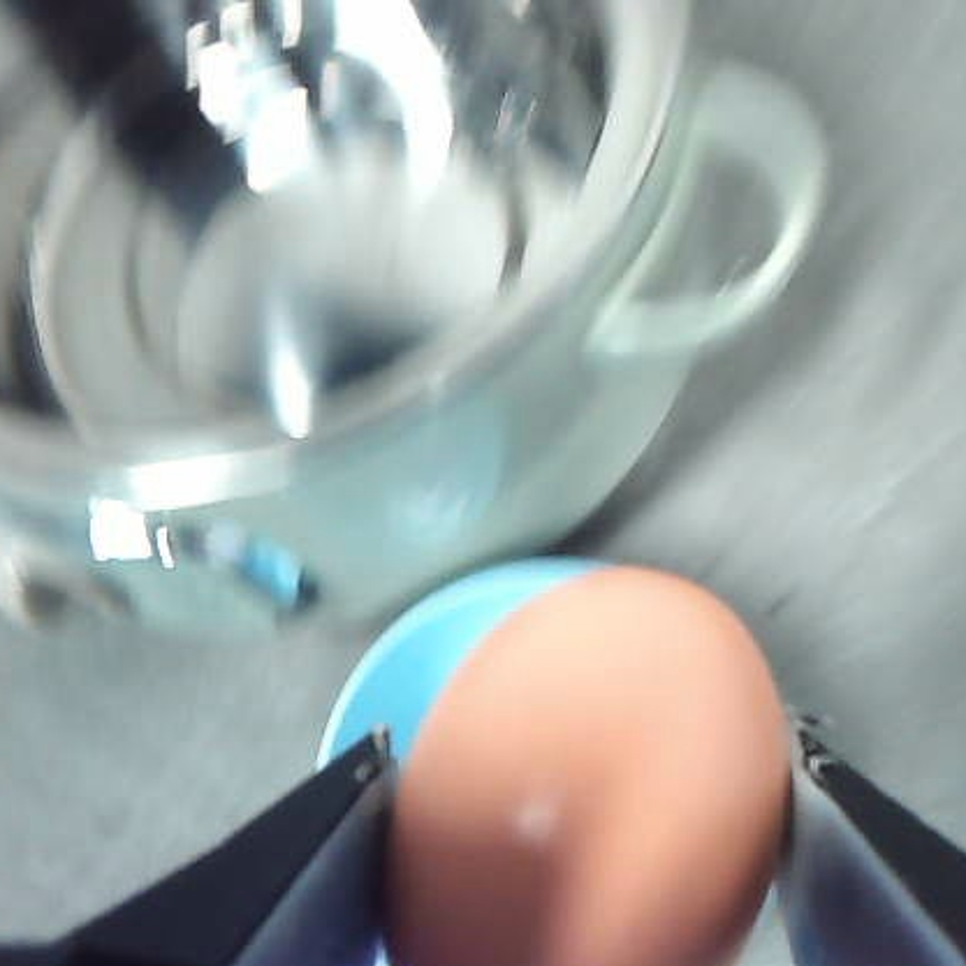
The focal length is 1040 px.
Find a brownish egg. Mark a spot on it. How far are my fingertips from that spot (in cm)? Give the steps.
Where the fingertips would meet: pixel (585, 754), depth ≈ 13.4 cm
Brownish egg: pixel (591, 816), depth ≈ 10.6 cm
Forward = object depth - fingertip depth = 10.6 - 13.4 = -2.8 cm
Right of the fingertips ≈ 0.1 cm
Down from the fingertips ≈ 0.1 cm
Straight-line distance = sqrt(forward^2 + right^2 + down^2) = sqrt((-2.8)^2 + 0.1^2 + 0.1^2) = 2.8 cm
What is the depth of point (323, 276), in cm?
35.5
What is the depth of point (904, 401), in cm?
34.7
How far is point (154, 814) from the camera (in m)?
0.33
